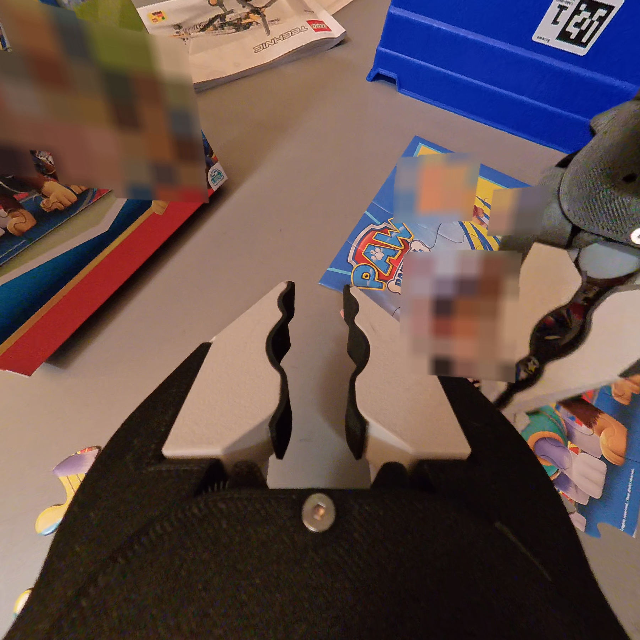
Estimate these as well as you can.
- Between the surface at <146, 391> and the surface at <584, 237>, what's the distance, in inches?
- roughly 9.6 in
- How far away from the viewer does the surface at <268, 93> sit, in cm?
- roughly 26.8 cm
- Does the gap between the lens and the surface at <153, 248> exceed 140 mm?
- yes
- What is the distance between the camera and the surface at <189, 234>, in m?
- roughly 0.216 m
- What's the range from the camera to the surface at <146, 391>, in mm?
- roughly 178 mm
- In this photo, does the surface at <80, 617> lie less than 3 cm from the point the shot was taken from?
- no
